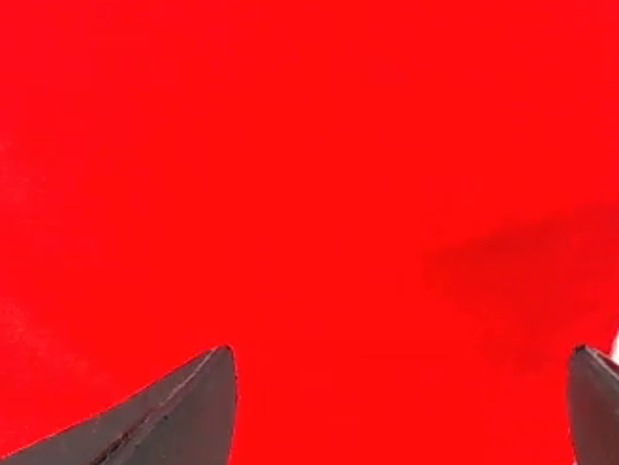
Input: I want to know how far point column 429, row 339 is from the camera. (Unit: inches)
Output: 7.8 inches.
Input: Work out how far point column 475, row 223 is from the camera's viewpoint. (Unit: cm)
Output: 18.7 centimeters.
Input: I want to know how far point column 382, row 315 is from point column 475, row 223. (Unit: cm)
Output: 3.6 centimeters.
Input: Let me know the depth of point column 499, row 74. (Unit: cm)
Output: 17.7 centimeters.
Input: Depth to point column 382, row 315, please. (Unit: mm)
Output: 199 millimeters.
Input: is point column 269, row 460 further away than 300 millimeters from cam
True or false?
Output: False.
